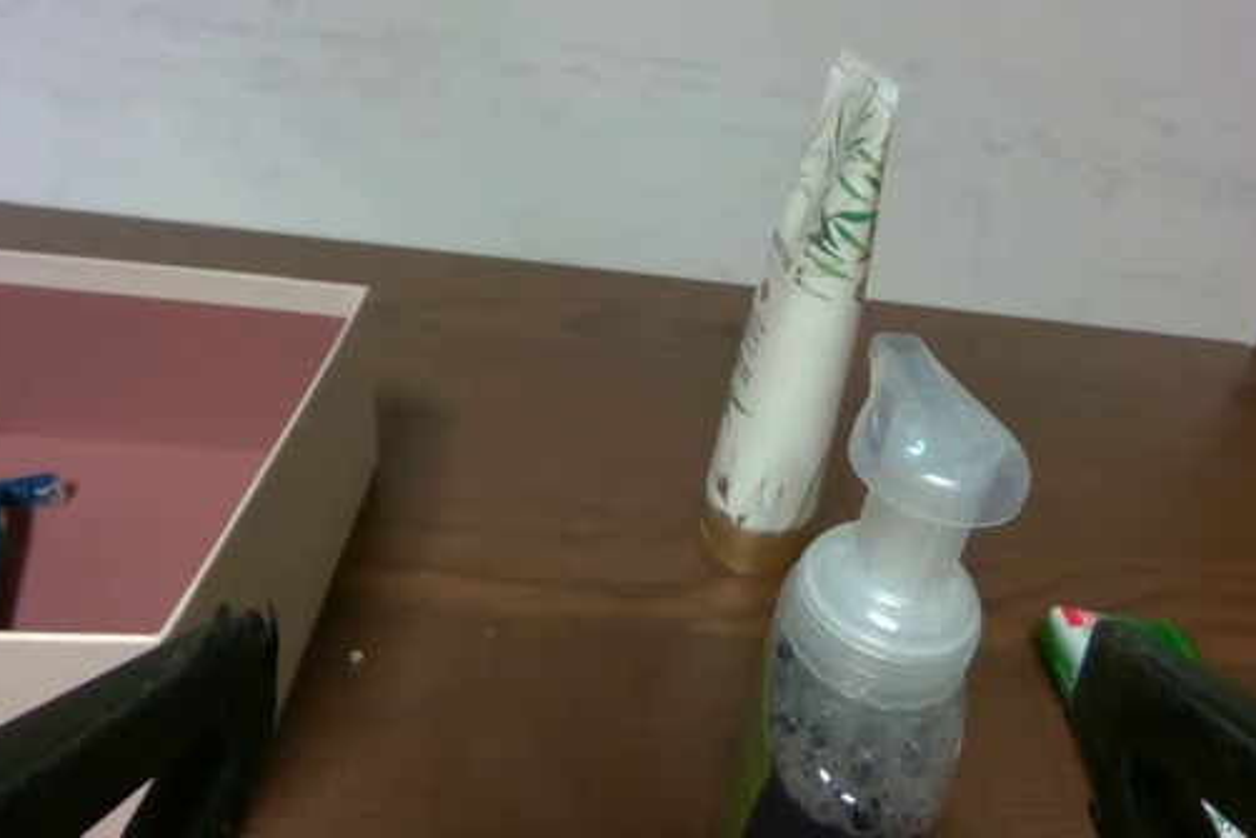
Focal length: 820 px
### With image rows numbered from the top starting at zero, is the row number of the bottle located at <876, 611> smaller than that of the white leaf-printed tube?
no

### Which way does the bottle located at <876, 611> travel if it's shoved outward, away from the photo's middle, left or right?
right

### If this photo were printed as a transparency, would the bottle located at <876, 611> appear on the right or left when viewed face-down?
left

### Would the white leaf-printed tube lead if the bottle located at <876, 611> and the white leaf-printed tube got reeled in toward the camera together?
no

